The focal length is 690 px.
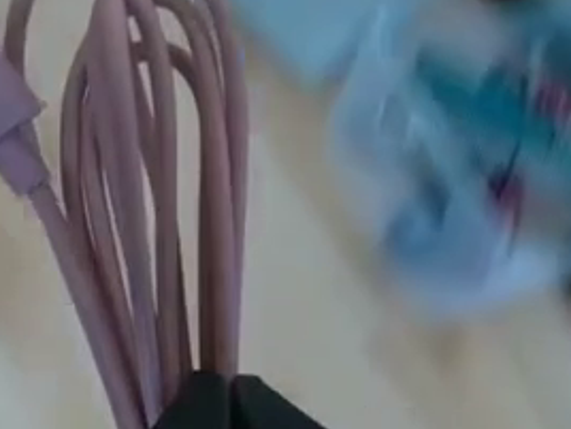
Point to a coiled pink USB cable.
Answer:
(139, 152)

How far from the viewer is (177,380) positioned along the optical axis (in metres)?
0.10

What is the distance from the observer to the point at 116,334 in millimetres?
107

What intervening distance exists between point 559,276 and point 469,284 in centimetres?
8.1

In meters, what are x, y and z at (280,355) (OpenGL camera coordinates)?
(-0.003, -0.063, -0.312)

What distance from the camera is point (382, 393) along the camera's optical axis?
326 millimetres

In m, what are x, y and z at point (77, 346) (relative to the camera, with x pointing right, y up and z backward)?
(-0.085, -0.054, -0.274)

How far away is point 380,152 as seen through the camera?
380 millimetres

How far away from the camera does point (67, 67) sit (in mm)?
318

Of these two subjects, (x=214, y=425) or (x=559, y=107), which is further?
(x=559, y=107)

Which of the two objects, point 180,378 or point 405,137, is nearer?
point 180,378

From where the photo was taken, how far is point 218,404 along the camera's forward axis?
0.296 ft

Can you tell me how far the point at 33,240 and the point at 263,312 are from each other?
0.11 m

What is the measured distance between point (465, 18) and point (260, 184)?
0.19 m

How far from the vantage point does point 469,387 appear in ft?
1.14

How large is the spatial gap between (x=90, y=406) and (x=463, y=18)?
321mm

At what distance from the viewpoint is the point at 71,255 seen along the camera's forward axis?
105 mm

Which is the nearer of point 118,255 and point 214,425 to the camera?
point 214,425
